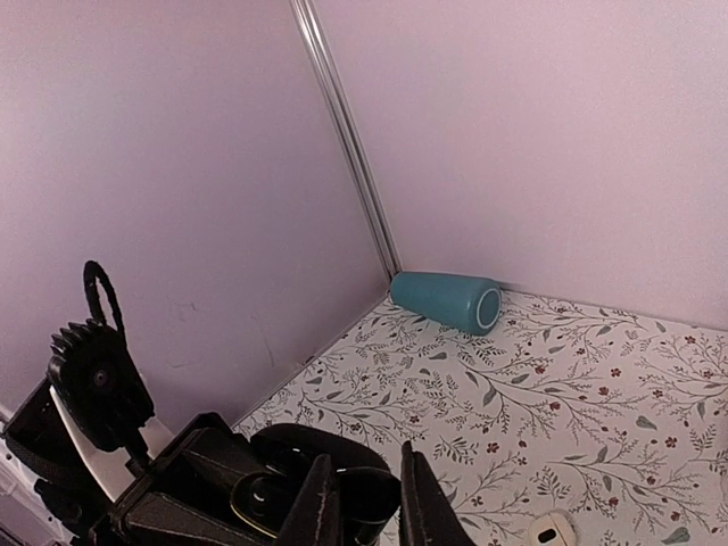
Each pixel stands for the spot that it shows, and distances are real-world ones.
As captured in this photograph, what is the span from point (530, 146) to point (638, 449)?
0.457 metres

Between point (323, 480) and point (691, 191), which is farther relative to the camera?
point (691, 191)

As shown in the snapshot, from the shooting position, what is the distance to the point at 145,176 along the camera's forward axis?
0.541 meters

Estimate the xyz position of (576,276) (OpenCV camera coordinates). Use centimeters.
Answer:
(36.3, 1.0, 60.2)

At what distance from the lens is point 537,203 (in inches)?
23.16

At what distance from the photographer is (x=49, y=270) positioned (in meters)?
0.454

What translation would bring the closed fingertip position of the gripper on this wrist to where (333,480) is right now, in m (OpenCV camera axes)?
(-0.008, -0.006, -0.016)

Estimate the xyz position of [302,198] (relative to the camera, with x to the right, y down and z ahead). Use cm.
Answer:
(-12.5, -14.3, 75.1)

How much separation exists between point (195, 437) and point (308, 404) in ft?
1.590

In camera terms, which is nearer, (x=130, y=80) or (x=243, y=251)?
(x=130, y=80)

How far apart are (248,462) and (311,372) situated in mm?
566

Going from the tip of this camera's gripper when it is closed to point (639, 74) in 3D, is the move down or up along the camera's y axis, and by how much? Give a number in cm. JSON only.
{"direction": "up", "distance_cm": 30.4}

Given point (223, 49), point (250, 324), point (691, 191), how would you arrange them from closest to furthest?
point (691, 191)
point (223, 49)
point (250, 324)

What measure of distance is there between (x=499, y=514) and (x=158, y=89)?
2.533 ft

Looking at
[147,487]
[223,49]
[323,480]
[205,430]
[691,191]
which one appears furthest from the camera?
[223,49]

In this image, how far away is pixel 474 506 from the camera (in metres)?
0.383

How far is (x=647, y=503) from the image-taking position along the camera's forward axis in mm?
294

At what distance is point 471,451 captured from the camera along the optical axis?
1.491 ft

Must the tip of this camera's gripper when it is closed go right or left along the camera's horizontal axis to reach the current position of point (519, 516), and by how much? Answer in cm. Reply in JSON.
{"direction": "right", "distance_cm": 17.1}

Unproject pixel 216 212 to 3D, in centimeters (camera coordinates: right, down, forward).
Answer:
(-25.8, -10.2, 63.7)

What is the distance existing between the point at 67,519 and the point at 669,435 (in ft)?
1.996

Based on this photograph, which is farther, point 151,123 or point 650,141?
point 151,123

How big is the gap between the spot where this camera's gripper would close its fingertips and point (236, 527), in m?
0.069

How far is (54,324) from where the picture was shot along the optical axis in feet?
1.525

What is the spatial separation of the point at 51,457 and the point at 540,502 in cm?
45.8

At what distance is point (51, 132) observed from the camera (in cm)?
42.3

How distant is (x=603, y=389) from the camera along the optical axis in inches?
17.76
